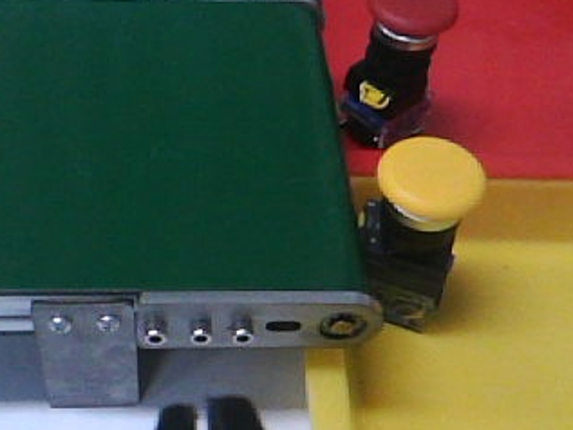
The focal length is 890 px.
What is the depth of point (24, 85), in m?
0.339
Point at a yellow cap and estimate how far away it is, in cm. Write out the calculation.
Pixel: (431, 177)
Endpoints: (388, 150), (472, 206)
Span in pixels = √((472 - 388)² + (206 - 150)²) = 101 px
Real span ≈ 3.5 cm
Depth = focal length · real span / span in pixels = 890 · 3.5 / 101 = 30.8 cm
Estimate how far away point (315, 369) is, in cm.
32.0
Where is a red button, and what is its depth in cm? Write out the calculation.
Pixel: (411, 4)
Endpoints: (369, 5), (456, 5)
Span in pixels = 456 - 369 = 87 px
Real span ≈ 3.6 cm
Depth = focal length · real span / span in pixels = 890 · 3.6 / 87 = 36.8 cm
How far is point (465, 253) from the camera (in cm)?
38.8
